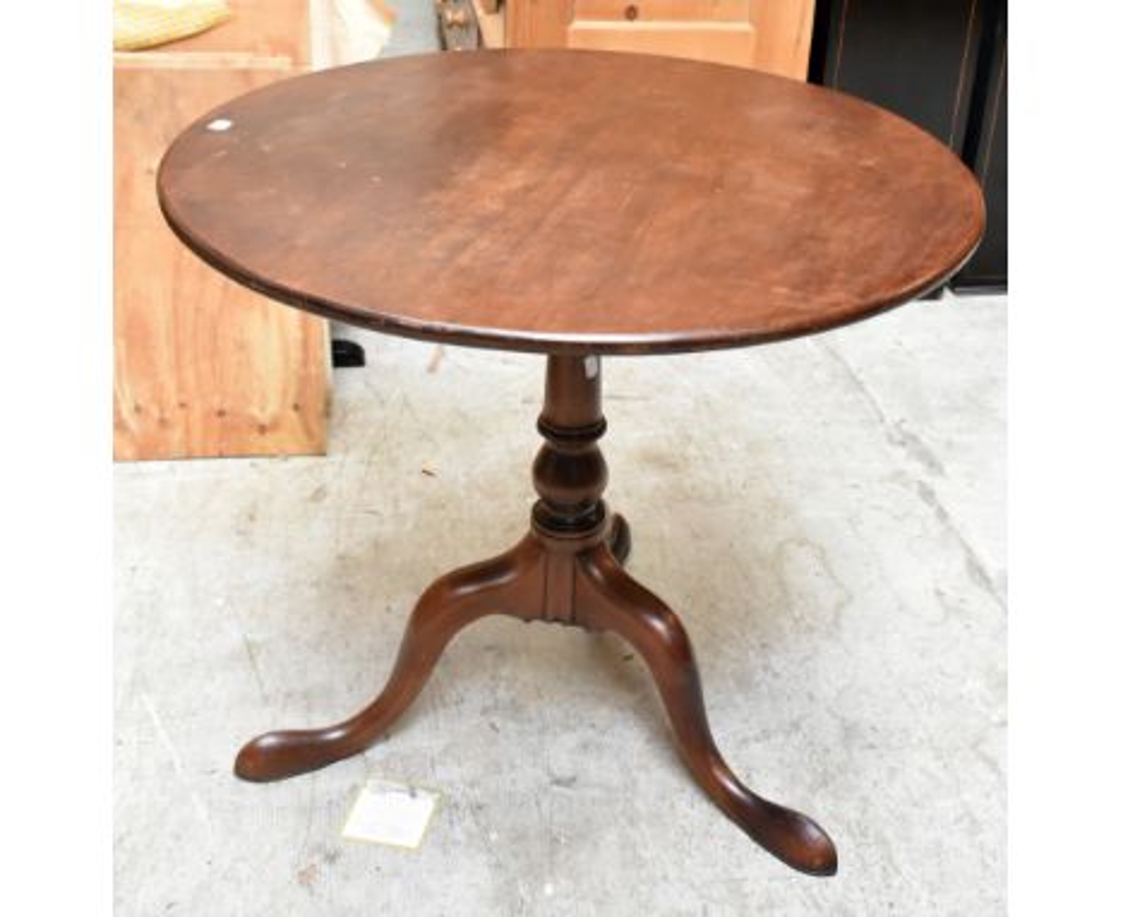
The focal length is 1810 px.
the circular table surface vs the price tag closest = circular table surface
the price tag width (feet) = 0.3
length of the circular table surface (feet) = 2.6
